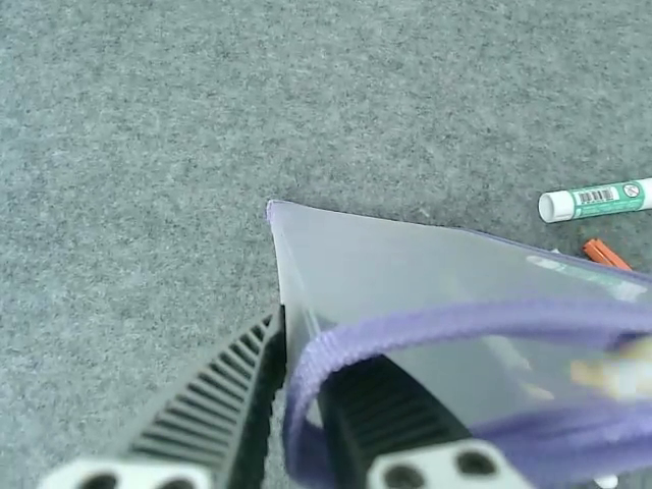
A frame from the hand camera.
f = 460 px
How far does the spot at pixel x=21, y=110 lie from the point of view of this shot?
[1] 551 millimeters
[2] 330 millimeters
[2]
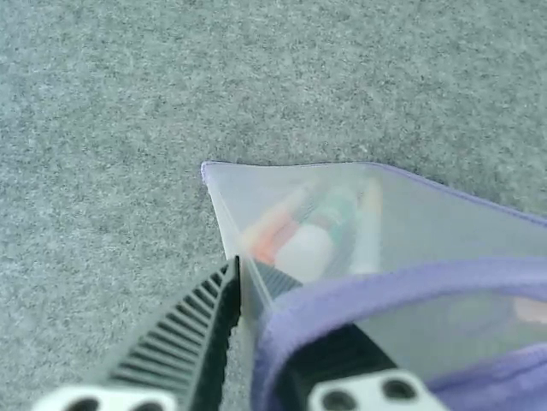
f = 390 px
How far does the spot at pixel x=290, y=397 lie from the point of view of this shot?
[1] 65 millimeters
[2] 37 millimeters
[1]
